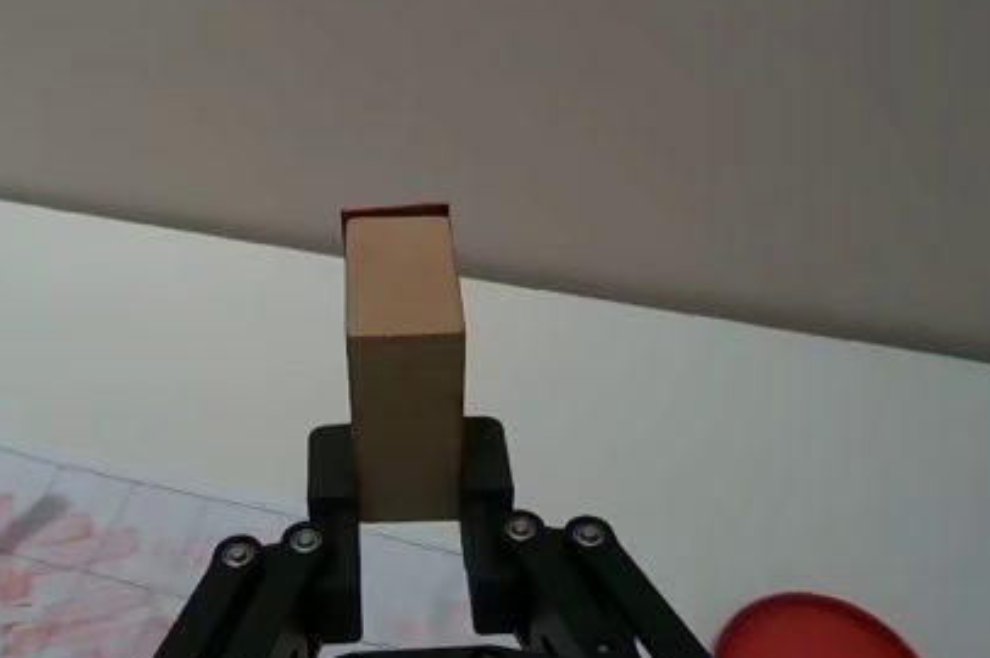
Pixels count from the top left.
How wide should I open the fingers to get around the stamp? No need to be exact. About 2 centimeters, judging by the image.
I need the length of the stamp. No need to be exact. Around 5 centimeters long.
